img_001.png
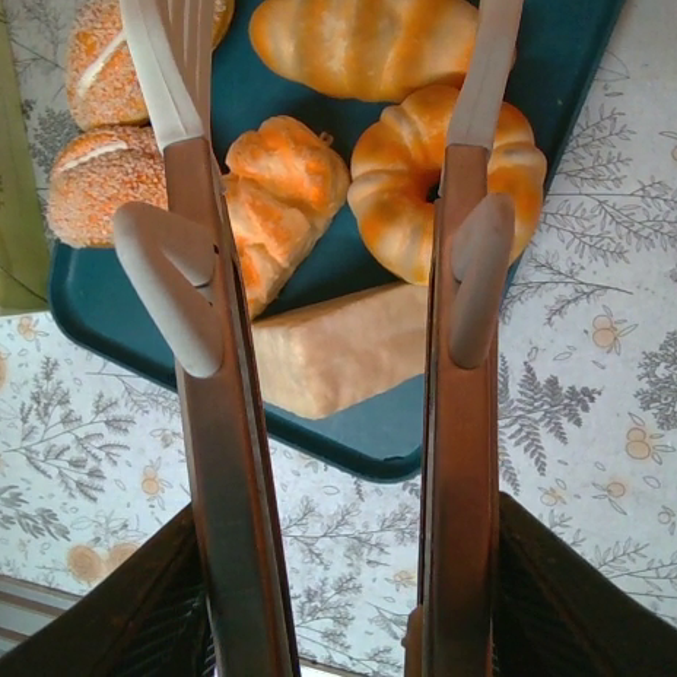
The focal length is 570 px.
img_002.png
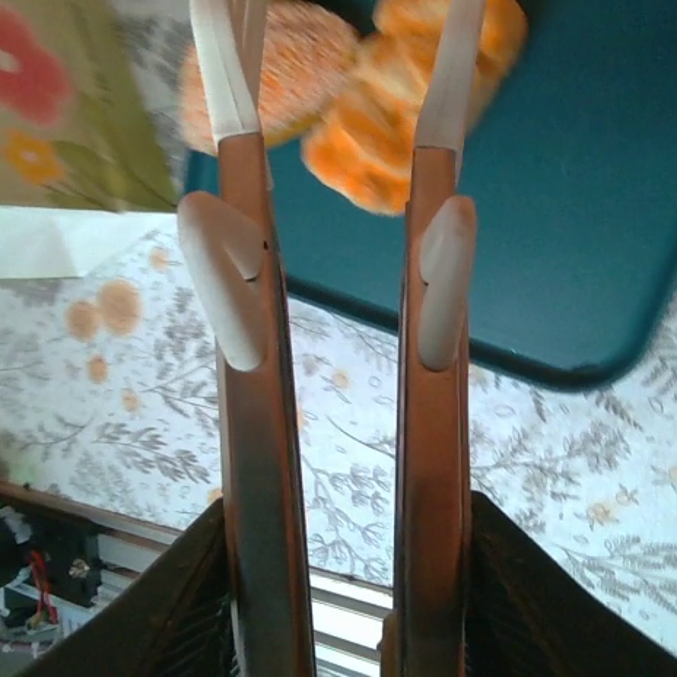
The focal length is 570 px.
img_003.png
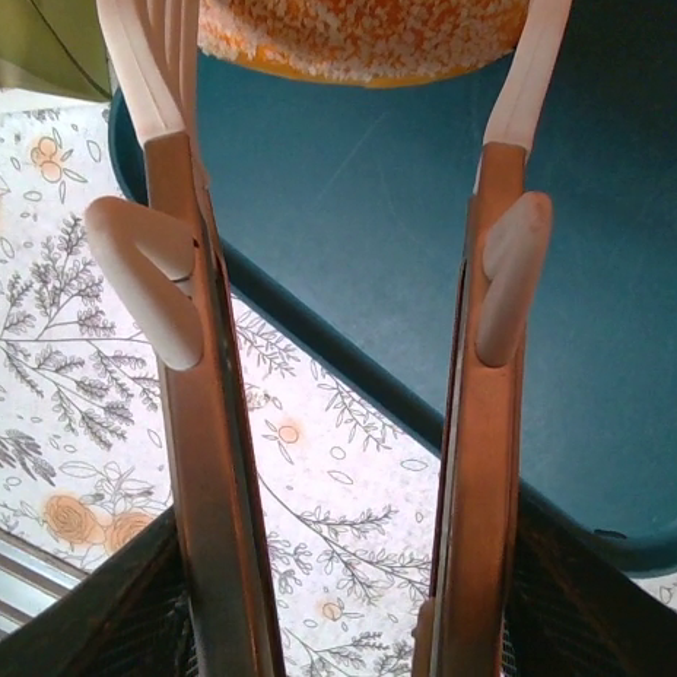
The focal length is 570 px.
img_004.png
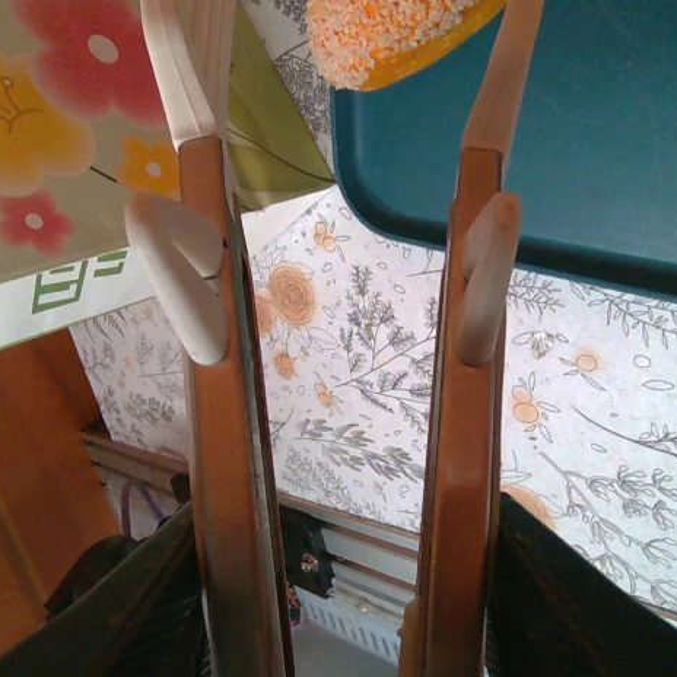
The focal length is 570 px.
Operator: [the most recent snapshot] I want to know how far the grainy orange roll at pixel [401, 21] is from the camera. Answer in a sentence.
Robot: In camera coordinates, the grainy orange roll at pixel [401, 21] has a depth of 18.1 cm.
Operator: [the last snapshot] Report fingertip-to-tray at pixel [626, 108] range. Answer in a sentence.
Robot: The separation between the fingertips and the tray at pixel [626, 108] measures 17.3 cm.
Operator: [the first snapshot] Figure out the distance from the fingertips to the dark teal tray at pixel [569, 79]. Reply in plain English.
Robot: Distance from the fingertips to the dark teal tray at pixel [569, 79]: 25.9 cm.
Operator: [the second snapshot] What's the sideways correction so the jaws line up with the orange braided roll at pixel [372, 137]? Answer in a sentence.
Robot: The lateral move that lines the hand up with the orange braided roll at pixel [372, 137] is 1.2 cm to the right.
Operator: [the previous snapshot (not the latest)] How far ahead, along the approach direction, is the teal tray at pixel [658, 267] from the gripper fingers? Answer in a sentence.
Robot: Only counting the approach direction, the teal tray at pixel [658, 267] is forward of the fingertip plane by 10.4 cm.
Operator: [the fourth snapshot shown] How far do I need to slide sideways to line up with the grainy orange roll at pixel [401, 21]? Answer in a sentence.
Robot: Seen from the wrist camera, the grainy orange roll at pixel [401, 21] is offset from the fingertips by 1.8 cm to the right.
